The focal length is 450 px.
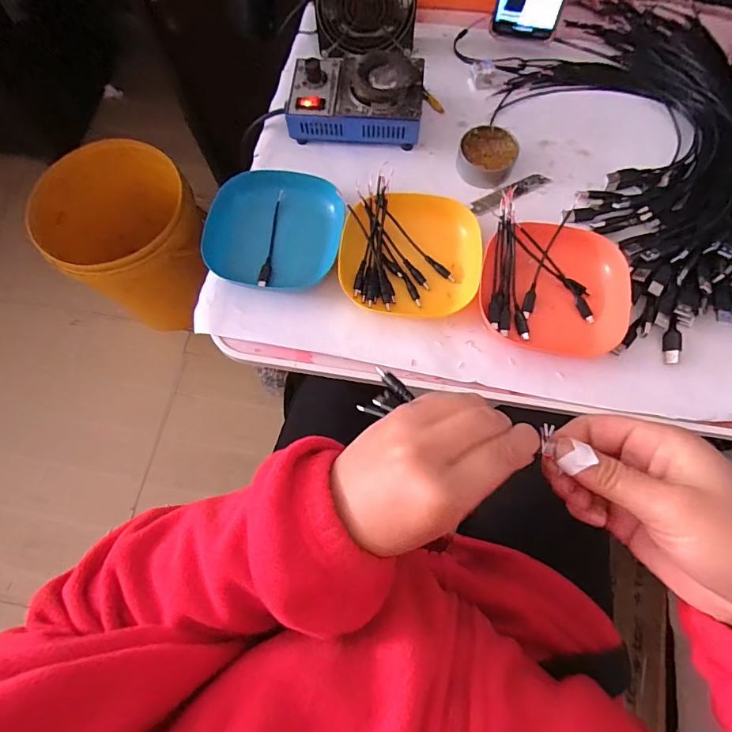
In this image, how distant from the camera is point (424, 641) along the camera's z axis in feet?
0.829

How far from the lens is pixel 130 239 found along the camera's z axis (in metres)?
1.039

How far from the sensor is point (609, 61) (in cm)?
55.0

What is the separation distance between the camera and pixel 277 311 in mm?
456

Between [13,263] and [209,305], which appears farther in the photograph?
[13,263]

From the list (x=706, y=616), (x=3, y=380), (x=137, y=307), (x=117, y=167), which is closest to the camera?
(x=706, y=616)

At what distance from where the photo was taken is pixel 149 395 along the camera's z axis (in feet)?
3.879

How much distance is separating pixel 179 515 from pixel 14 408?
1.023 metres

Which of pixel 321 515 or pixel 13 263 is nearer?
pixel 321 515

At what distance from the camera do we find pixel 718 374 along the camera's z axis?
1.384 feet

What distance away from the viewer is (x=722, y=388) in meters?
0.417

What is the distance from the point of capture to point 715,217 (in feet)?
1.466

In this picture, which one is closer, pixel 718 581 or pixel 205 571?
pixel 718 581

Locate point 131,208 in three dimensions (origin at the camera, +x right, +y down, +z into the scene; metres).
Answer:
(-0.526, -0.354, 1.009)

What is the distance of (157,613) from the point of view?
0.260 m

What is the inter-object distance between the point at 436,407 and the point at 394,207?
296 mm

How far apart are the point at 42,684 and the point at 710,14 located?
920mm

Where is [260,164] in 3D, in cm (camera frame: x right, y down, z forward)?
(-12.4, -23.8, 52.9)

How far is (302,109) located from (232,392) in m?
0.632

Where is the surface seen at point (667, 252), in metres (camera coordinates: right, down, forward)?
(0.295, -0.111, 0.439)

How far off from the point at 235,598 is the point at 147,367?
1.034m

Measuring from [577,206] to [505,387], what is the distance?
224mm

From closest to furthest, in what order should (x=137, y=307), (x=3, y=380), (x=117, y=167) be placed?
(x=137, y=307), (x=117, y=167), (x=3, y=380)
